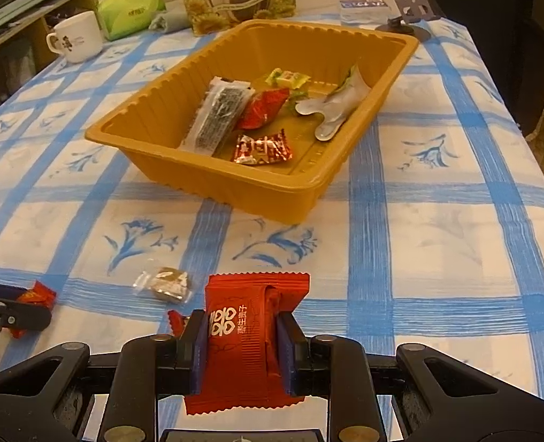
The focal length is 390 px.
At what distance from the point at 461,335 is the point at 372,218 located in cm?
11.0

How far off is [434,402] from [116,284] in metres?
0.25

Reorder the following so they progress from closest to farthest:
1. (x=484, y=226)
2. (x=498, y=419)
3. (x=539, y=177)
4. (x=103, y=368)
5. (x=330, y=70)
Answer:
(x=498, y=419) → (x=103, y=368) → (x=484, y=226) → (x=539, y=177) → (x=330, y=70)

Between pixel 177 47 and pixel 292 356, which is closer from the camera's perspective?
pixel 292 356

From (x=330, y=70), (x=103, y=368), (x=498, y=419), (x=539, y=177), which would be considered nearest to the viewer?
(x=498, y=419)

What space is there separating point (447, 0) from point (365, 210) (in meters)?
0.86

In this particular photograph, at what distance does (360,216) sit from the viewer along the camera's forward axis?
0.29 meters

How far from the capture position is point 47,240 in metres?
0.32

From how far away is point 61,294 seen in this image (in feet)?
0.89

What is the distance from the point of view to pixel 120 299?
264 millimetres

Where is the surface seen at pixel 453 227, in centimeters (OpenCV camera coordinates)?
(13.3, 0.5, 27.3)

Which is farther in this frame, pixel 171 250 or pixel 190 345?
pixel 171 250

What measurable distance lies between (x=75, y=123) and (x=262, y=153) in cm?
28.9

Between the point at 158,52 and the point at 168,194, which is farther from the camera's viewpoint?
the point at 158,52

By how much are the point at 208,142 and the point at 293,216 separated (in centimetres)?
11.8

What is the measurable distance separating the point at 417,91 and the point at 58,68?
660 mm

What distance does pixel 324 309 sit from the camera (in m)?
0.24

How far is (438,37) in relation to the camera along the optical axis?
52.0 centimetres

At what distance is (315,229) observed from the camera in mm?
289

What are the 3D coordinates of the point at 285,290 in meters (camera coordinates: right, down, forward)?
(0.005, 0.026, 0.151)

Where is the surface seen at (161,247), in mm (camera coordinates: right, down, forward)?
(-83, 20, 294)

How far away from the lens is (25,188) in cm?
38.1

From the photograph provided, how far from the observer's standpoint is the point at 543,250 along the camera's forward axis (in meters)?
0.24
